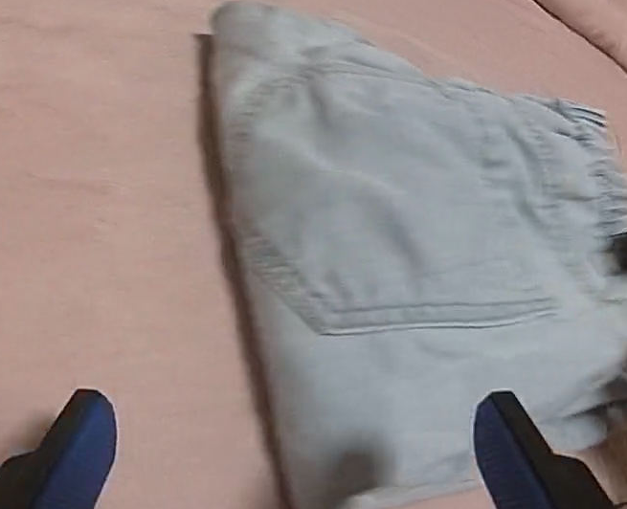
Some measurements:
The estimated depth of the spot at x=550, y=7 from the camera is 63.4 cm.
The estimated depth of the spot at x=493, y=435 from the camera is 10.3 cm.
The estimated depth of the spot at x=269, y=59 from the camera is 20.3 cm.
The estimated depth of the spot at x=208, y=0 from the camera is 25.9 cm.
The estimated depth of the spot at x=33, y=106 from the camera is 17.1 cm.
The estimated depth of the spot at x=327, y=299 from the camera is 17.0 cm.
